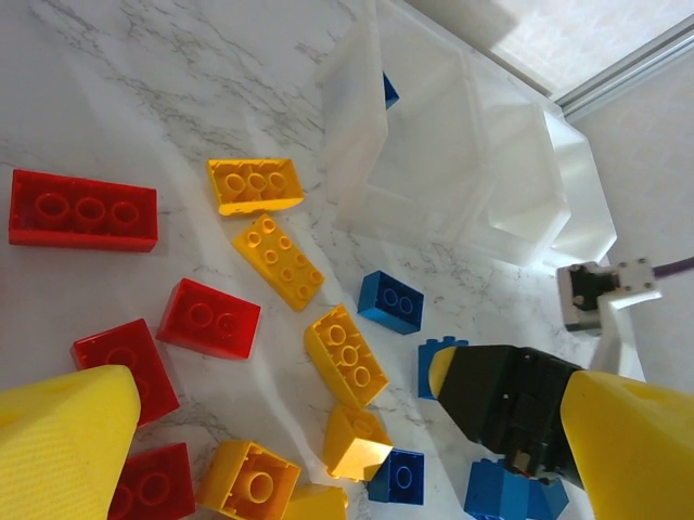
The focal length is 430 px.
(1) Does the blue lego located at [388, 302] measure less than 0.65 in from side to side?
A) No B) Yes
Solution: A) No
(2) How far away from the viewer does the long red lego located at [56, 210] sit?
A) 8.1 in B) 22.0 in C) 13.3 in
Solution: A) 8.1 in
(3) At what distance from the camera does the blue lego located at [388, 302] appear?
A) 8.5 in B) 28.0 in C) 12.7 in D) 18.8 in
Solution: C) 12.7 in
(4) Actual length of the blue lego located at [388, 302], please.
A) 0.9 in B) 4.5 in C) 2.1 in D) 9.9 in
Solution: C) 2.1 in
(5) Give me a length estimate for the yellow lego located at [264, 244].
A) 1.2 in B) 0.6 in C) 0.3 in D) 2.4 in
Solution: D) 2.4 in
